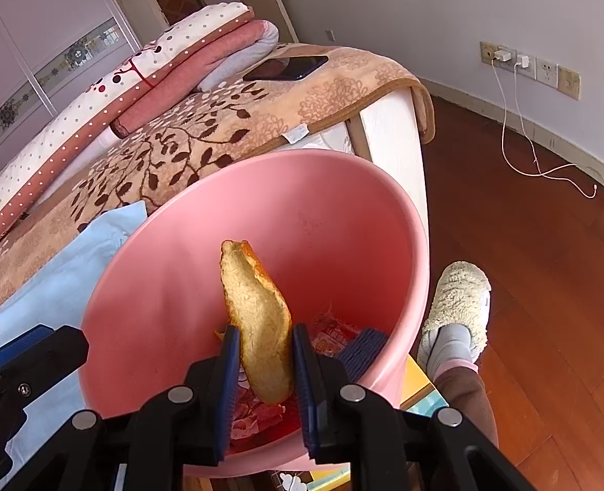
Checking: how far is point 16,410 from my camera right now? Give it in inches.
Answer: 2.5 in
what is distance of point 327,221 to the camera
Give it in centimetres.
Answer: 25.6 cm
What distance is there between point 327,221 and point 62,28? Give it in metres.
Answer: 2.725 m
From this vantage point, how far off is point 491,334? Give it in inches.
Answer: 21.5 in
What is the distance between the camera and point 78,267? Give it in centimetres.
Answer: 29.3 cm
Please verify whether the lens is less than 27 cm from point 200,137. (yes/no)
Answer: No
